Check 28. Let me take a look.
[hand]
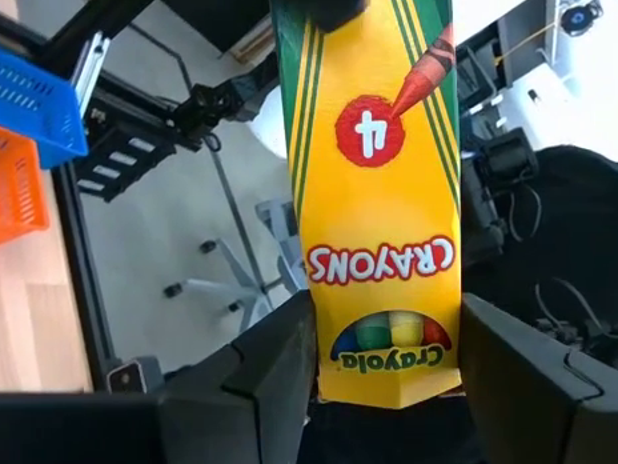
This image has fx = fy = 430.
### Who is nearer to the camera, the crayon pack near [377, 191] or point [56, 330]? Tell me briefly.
The crayon pack near [377, 191], I think.

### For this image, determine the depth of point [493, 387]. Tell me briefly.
Around 7.9 cm.

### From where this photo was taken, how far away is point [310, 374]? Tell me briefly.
Depth: 9.3 cm.

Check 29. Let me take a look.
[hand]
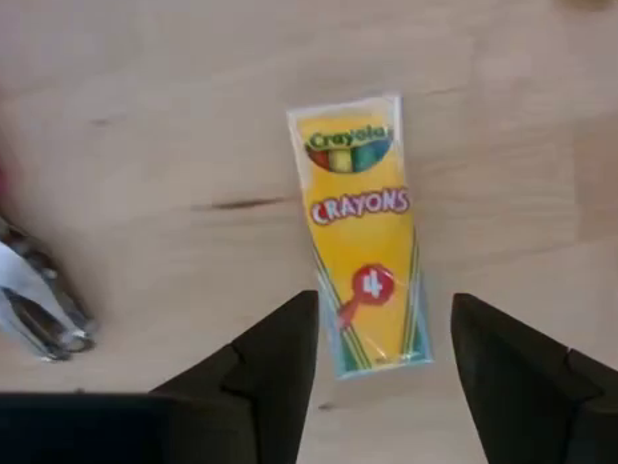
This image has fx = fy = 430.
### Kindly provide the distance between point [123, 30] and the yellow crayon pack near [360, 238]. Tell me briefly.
They're about 10.3 cm apart.

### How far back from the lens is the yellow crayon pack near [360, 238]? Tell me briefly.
Approximately 14.5 cm.

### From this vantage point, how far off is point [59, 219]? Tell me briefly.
Point [59, 219] sits about 15.9 cm away.

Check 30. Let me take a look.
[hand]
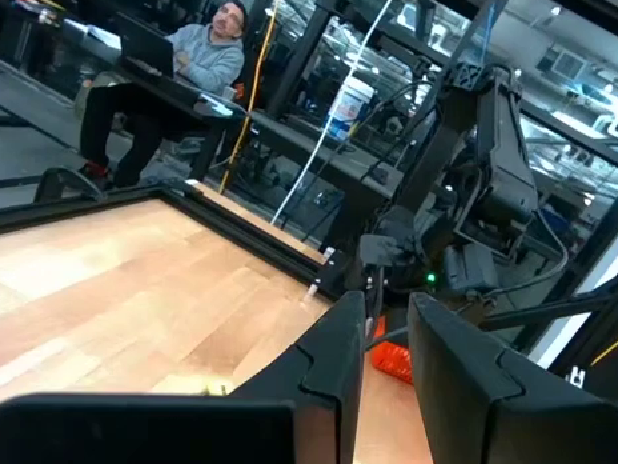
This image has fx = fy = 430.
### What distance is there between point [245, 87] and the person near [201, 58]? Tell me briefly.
It comes to 27.1 cm.

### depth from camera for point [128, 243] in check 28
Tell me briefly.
It's roughly 175.3 cm from the lens.

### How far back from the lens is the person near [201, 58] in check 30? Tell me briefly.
The depth is 236.6 cm.

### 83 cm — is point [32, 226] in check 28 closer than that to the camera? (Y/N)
Y.

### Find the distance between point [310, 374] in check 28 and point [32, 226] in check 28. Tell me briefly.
The distance is about 41.1 cm.

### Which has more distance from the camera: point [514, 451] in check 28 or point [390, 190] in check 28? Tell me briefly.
Point [390, 190] in check 28, by depth.

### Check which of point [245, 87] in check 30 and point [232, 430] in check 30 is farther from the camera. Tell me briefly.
My answer is point [245, 87] in check 30.

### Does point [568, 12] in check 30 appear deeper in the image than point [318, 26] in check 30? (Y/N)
Y.

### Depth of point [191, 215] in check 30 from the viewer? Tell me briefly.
Approximately 76.1 cm.

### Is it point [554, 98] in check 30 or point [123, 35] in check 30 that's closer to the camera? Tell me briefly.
That's point [123, 35] in check 30.

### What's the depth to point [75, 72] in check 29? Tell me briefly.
Its depth is about 14.7 cm.

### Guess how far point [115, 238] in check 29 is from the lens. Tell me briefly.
I'd estimate 16.1 cm.

